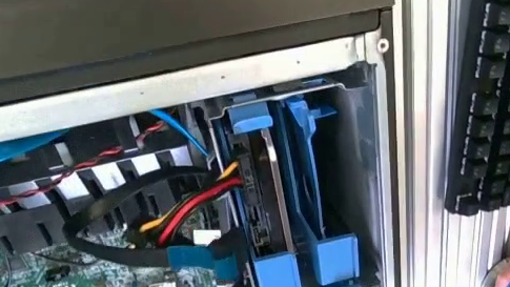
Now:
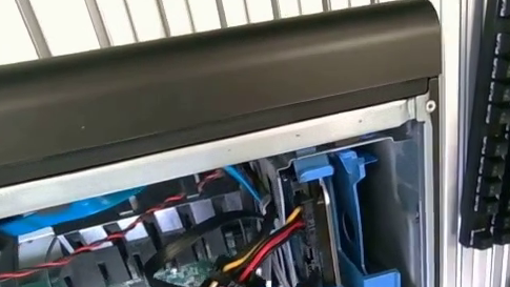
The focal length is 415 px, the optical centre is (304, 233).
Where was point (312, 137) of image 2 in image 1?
[241, 79]
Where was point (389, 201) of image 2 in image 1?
[352, 159]
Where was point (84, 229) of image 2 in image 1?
[14, 185]
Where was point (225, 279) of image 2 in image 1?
[141, 240]
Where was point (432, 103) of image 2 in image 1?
[385, 42]
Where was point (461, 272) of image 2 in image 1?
[446, 239]
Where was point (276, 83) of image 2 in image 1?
[191, 12]
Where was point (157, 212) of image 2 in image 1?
[95, 168]
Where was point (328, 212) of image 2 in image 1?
[274, 169]
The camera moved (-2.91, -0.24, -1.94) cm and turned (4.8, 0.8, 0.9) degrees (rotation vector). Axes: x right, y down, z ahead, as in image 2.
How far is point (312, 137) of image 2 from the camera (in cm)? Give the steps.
Same point in image 1: (241, 79)
Lens distortion: small
Without the rotation = (241, 79) rotated by (-4.8, -0.8, -0.9) degrees = (235, 118)
Parallax in x = 235 - 312 = -77 px
Pixels from centre = 235 - 304 = -69 px
Depth = (focal length × move right - pixels from centre × move ahead) / parallax = (415 × (-2.91) - (-69) × (-1.94)) / (-77) = (-1207.65 - 133.86) / (-77) = -1341.51 / (-77) = 17.4 cm
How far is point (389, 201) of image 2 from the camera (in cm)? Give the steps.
Same point in image 1: (352, 159)
Lens distortion: small
Without the rotation = (352, 159) rotated by (-4.8, -0.8, -0.9) degrees = (345, 194)
Parallax in x = 345 - 389 = -44 px
Pixels from centre = 345 - 304 = 41 px
Depth = (focal length × move right - pixels from centre × move ahead) / parallax = (415 × (-2.91) - 41 × (-1.94)) / (-44) = (-1207.65 - (-79.54)) / (-44) = -1128.11 / (-44) = 25.6 cm
